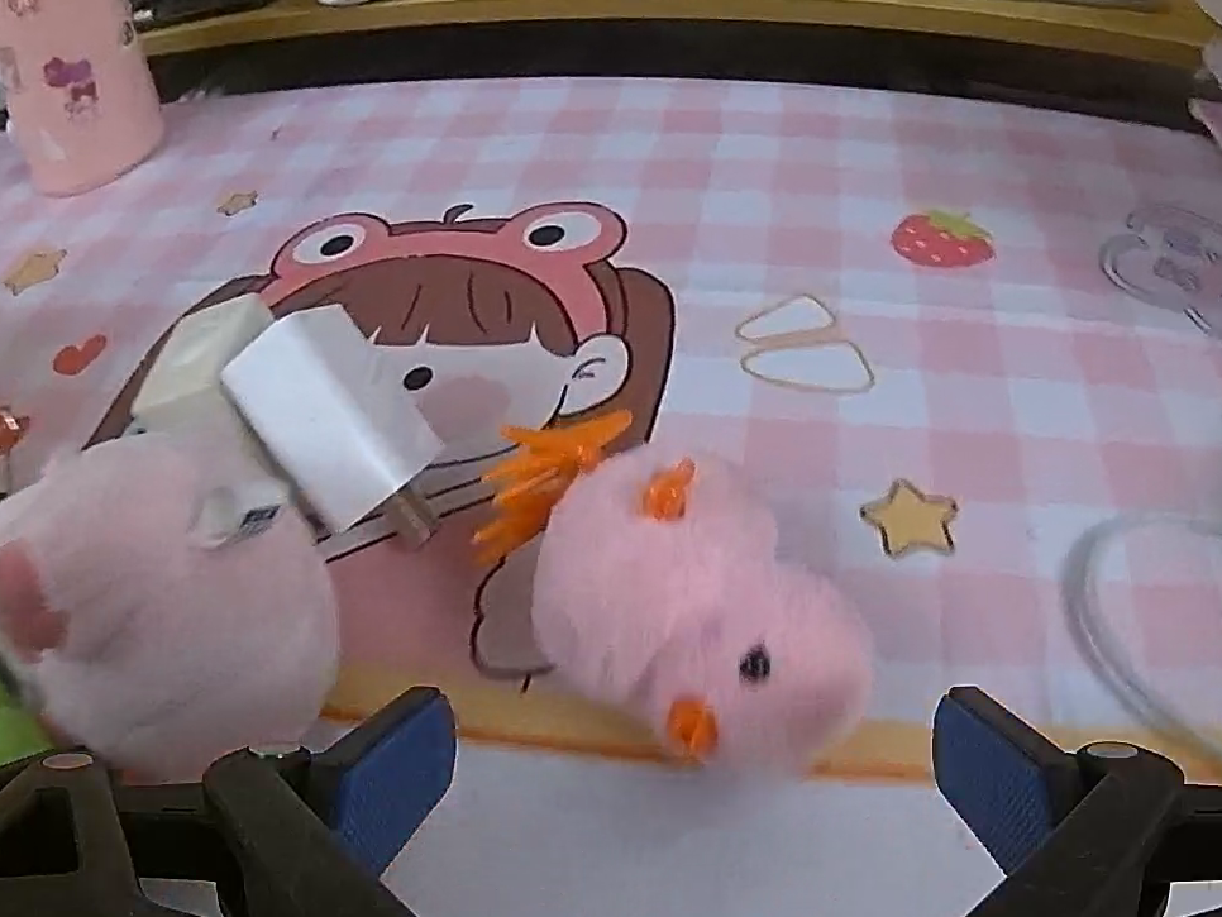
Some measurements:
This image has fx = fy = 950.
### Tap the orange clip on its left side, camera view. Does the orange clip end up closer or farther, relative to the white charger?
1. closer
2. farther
2

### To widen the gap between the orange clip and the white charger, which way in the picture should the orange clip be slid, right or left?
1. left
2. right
2

